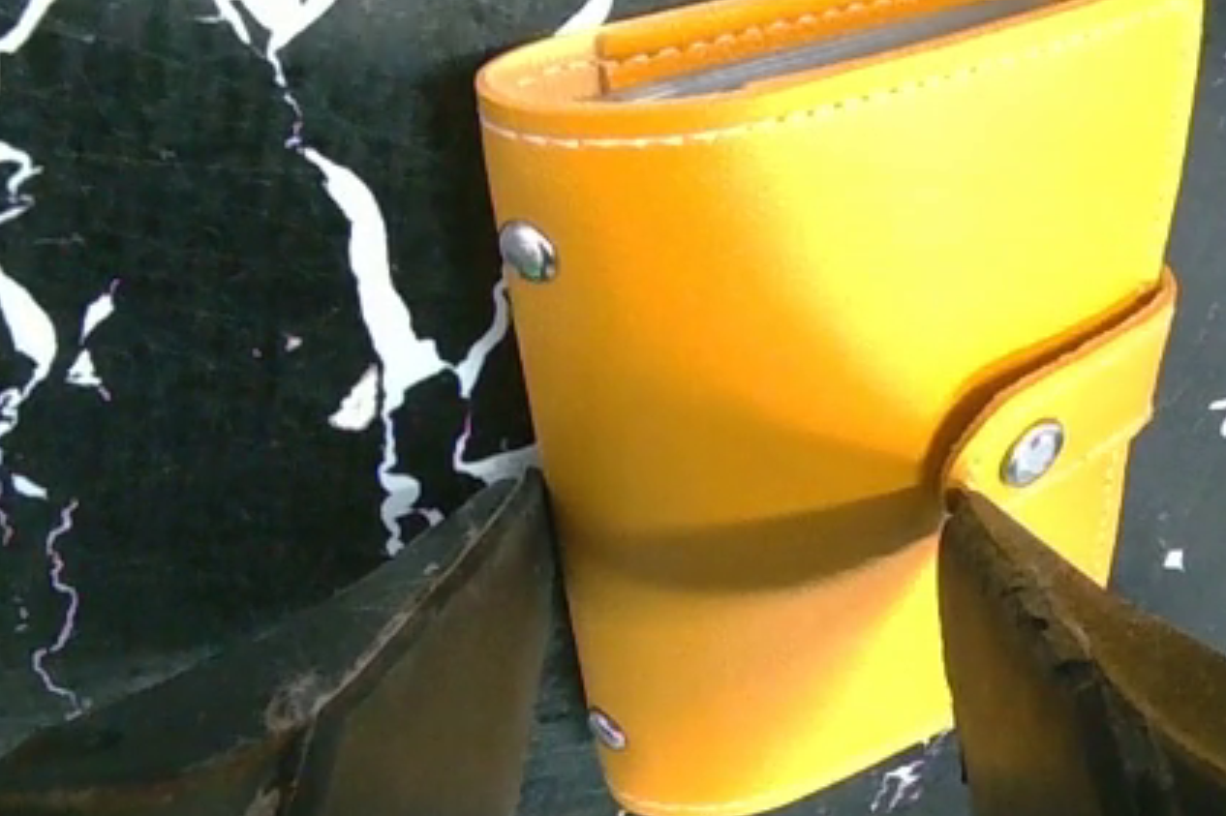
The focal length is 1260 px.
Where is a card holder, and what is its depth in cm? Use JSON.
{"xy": [832, 169], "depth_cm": 11.6}
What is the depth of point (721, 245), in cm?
11.7
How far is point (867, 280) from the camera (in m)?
0.125
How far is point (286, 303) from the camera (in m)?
0.123
